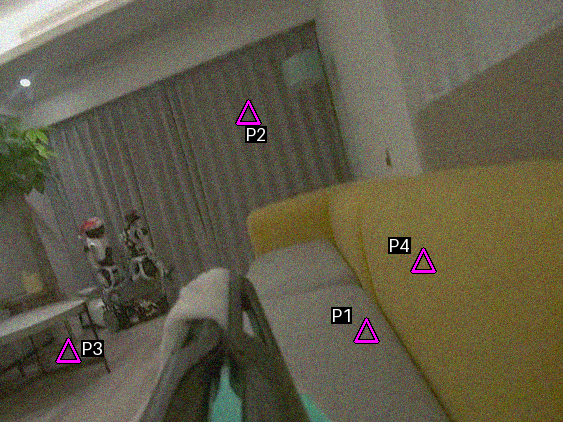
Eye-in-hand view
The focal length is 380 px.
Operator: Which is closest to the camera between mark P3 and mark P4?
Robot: Looking at mark P3 and mark P4, what sits nearer the lens is mark P4.
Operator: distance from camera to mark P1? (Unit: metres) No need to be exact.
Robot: Seen from the camera, mark P1 lies at a depth of 1.0 metres.
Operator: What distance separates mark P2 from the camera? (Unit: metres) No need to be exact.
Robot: Mark P2 lies at roughly 3.6 metres from the camera.
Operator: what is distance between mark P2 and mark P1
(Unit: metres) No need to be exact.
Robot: The estimated distance from mark P1 to mark P2 is 3.0 metres.
